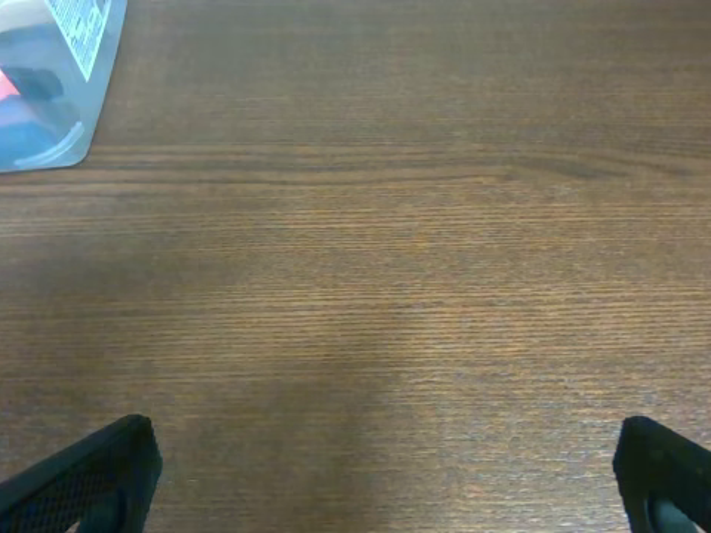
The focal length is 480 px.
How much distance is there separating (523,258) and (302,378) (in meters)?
0.115

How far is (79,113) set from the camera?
261 mm

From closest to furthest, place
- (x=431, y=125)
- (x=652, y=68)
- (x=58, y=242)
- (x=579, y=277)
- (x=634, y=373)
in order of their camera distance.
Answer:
(x=634, y=373) < (x=579, y=277) < (x=58, y=242) < (x=431, y=125) < (x=652, y=68)

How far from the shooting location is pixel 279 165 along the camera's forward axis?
0.850 ft

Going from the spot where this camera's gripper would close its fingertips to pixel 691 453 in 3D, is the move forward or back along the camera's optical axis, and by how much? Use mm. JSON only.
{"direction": "back", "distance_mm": 23}

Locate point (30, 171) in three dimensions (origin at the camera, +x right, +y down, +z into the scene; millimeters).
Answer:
(-172, -51, 263)

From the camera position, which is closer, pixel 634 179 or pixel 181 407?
pixel 181 407

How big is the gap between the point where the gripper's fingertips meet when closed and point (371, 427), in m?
0.095

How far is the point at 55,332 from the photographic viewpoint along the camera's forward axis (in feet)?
0.697

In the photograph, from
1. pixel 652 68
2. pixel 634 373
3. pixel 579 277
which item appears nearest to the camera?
pixel 634 373

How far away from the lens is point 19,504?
0.212 ft

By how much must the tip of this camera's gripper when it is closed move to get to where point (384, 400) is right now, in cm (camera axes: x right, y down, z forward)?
(0.6, 1.9, 9.6)

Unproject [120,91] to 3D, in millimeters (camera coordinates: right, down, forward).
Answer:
(-141, -106, 295)

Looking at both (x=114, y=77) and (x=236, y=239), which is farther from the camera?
(x=114, y=77)

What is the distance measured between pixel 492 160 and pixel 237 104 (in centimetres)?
15.1

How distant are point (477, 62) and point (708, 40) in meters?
0.163

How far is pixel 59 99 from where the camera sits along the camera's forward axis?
0.820 feet

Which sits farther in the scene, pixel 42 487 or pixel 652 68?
pixel 652 68

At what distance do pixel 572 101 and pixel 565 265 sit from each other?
0.120m

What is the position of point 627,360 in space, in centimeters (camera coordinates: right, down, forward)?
(11.4, 4.0, 19.5)

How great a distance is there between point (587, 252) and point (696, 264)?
52 millimetres

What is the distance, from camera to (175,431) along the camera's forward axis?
0.188 m

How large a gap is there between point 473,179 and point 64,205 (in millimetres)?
209

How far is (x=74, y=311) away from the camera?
0.217m

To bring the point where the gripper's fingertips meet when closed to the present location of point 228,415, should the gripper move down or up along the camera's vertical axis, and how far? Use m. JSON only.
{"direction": "down", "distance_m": 0.024}

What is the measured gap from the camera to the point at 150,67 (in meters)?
0.307

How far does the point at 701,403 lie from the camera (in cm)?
18.4
